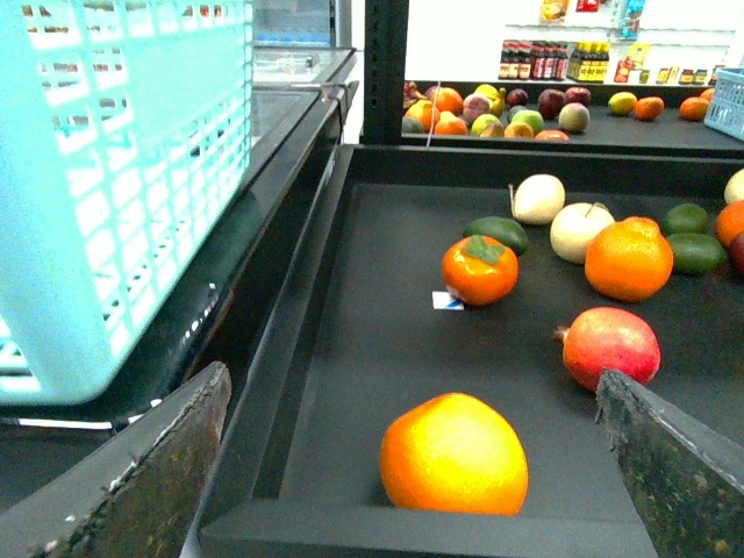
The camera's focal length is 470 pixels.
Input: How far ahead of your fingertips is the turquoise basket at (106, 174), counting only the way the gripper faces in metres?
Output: 0.103 metres
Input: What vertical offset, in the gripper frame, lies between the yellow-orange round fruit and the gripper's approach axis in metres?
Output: 0.164 metres down
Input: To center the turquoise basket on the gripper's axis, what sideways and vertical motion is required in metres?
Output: 0.114 metres left / 0.016 metres up
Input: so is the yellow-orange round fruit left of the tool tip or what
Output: no
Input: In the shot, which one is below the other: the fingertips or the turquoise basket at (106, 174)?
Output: the fingertips
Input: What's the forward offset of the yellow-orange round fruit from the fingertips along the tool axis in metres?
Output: 0.117 metres
